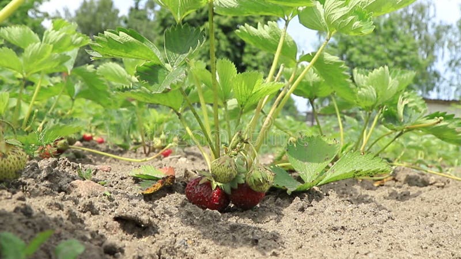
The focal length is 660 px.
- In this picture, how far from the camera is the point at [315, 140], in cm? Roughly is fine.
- 54 cm
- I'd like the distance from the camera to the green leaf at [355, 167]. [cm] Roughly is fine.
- 51 cm
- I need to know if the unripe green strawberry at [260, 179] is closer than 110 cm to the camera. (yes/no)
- Yes
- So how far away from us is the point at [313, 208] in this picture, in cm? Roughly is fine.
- 49 cm
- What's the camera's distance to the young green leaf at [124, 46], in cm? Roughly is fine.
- 44 cm
